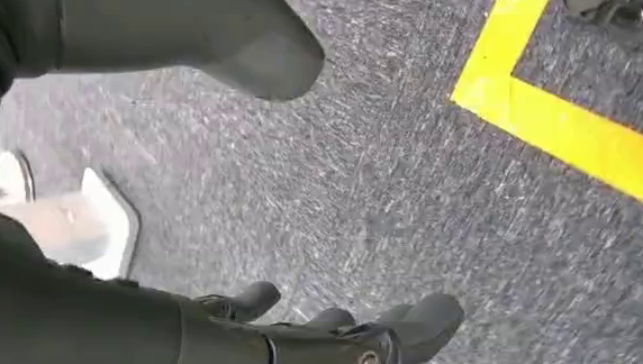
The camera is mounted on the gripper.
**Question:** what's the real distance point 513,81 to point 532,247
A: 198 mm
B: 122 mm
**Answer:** A

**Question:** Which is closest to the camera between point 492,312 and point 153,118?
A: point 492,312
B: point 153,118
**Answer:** A

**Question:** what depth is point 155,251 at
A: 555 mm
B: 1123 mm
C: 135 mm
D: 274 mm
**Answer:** B

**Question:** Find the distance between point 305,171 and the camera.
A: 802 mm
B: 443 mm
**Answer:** A

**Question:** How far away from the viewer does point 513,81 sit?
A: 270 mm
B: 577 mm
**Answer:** B

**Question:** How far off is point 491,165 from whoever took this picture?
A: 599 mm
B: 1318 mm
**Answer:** A

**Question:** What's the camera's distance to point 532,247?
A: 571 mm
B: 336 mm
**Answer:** A

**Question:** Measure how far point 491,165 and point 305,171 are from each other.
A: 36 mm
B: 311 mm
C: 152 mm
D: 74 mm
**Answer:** B

